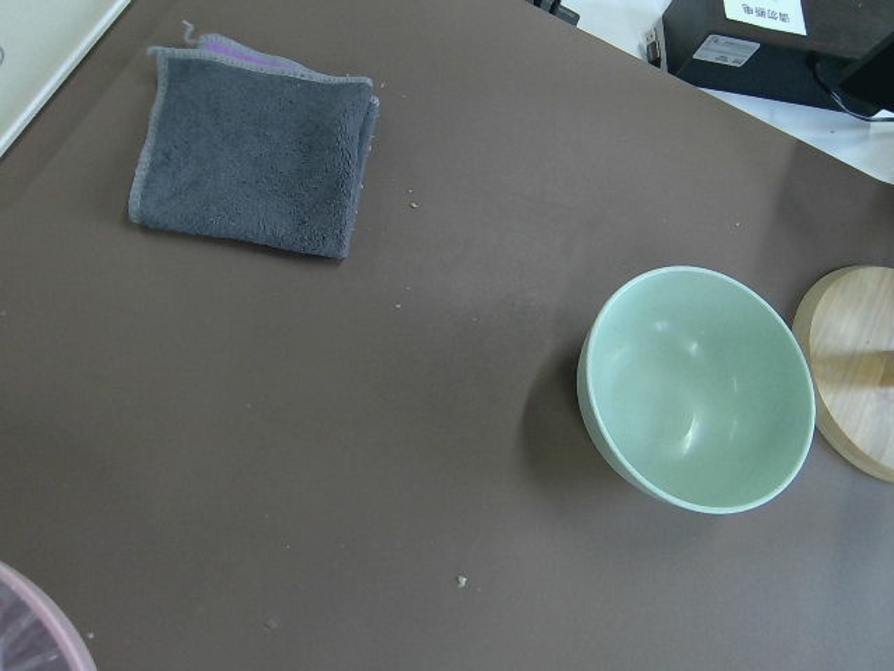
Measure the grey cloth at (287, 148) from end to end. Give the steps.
Real size ≈ 12.5 cm
Endpoints: (150, 125), (364, 161)
Apparent size = √((364 - 150)² + (161 - 125)²) = 217 px
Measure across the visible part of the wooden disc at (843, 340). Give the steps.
Real size ≈ 12.9 cm
Endpoints: (843, 269), (843, 456)
Apparent size = 456 - 269 = 187 px
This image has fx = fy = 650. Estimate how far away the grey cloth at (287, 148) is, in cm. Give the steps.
Depth = focal length · real size / apparent size = 650 · 12.5 / 217 = 37.4 cm
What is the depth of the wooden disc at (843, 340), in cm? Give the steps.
Depth = focal length · real size / apparent size = 650 · 12.9 / 187 = 44.8 cm
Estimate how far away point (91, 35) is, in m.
0.381
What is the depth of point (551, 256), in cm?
41.3
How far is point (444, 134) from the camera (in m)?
0.424
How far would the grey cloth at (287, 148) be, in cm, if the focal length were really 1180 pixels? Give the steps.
Depth = focal length · real size / apparent size = 1180 · 12.5 / 217 = 68.0 cm
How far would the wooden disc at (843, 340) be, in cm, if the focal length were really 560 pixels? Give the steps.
Depth = focal length · real size / apparent size = 560 · 12.9 / 187 = 38.6 cm
